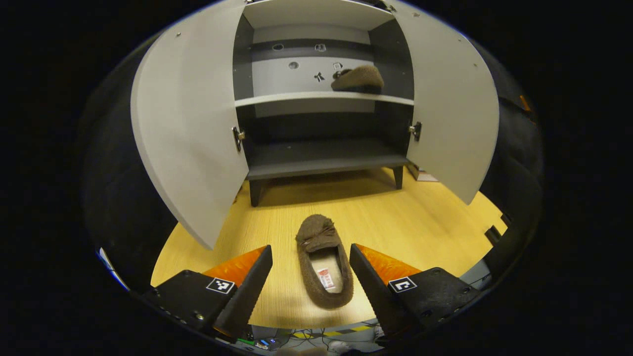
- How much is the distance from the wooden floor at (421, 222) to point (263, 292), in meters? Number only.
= 0.395
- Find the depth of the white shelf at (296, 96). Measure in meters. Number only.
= 0.269
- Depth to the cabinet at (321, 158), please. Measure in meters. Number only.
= 0.410
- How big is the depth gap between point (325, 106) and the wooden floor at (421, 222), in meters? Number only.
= 0.218
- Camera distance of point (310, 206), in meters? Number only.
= 0.415
